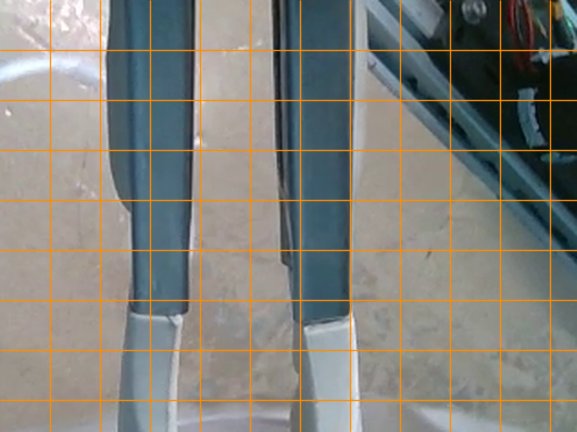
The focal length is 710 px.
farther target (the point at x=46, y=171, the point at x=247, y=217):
the point at x=247, y=217
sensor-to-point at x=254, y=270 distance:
32.9 centimeters
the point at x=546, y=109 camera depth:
41.9 centimeters
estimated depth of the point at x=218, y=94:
31.6 centimeters
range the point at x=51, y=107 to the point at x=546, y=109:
28.5 centimeters
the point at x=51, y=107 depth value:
27.1 centimeters
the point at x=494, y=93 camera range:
42.3 centimeters
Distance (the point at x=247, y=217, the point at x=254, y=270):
2.4 centimeters
